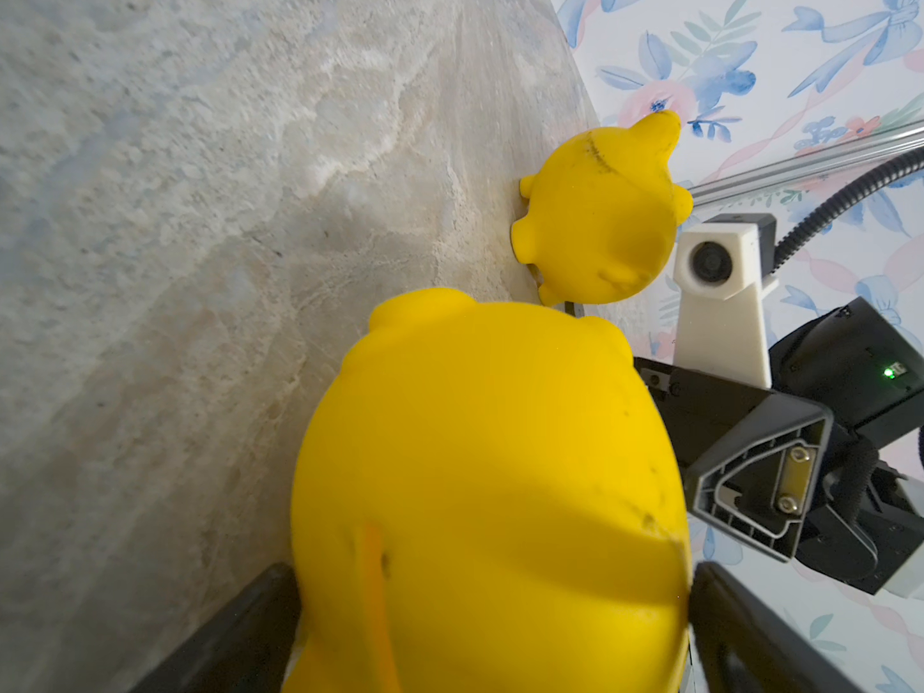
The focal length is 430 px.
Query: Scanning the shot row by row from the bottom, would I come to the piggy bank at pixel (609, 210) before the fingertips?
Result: No
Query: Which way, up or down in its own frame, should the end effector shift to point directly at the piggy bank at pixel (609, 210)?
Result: Up
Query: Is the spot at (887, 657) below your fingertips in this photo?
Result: Yes
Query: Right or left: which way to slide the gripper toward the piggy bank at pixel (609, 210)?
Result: Right
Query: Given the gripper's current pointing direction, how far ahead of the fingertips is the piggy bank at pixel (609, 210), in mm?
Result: About 194 millimeters
